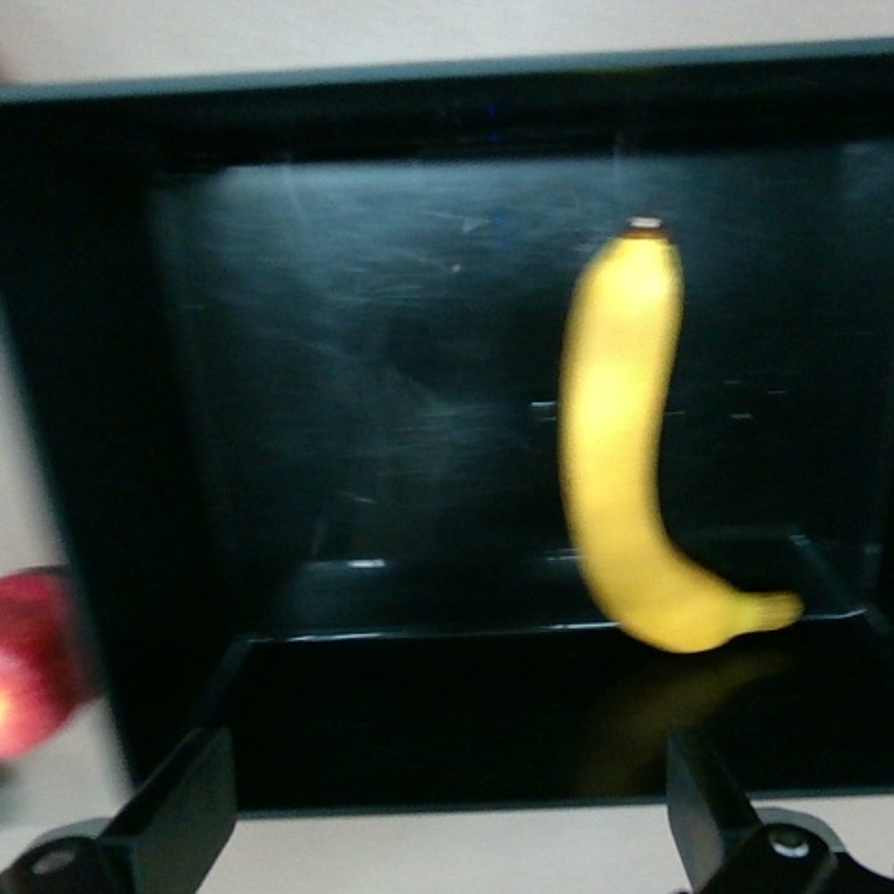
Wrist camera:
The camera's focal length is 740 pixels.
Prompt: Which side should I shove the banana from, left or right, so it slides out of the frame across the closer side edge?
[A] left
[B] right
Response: [A]

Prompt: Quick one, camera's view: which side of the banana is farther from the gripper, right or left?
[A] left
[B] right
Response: [B]

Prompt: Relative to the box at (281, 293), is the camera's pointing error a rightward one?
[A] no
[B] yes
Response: [B]

